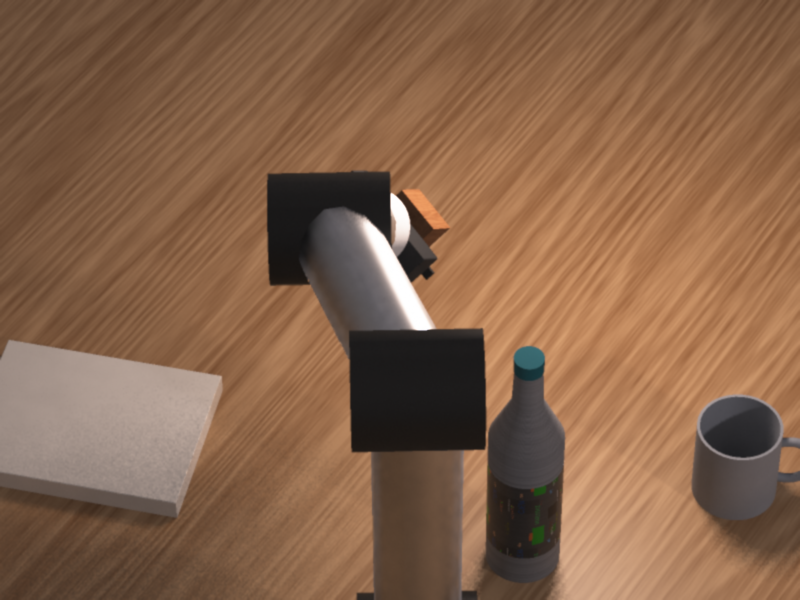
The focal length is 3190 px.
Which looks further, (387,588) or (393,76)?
(393,76)

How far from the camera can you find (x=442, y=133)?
3693 millimetres

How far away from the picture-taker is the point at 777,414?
3270 millimetres

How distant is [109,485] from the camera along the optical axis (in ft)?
10.84

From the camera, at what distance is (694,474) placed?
3.30 metres

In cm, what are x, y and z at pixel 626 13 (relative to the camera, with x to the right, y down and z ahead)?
(27.2, -34.4, 383.1)

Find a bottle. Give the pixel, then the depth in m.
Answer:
(525, 478), 3.124 m

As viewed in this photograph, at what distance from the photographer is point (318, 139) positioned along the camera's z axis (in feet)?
12.10

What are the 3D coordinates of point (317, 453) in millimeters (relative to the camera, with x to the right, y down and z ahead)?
(-87, 162, 3365)

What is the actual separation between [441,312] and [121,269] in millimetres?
361

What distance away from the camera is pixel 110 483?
10.849 feet

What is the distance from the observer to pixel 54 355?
3.43 metres

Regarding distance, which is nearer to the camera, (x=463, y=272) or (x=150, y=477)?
(x=150, y=477)

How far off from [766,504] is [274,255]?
0.67 m

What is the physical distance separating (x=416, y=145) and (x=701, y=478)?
2.002ft

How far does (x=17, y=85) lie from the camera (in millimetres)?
3752

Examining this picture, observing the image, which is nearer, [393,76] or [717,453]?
[717,453]

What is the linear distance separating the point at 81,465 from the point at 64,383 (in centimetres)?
11.7
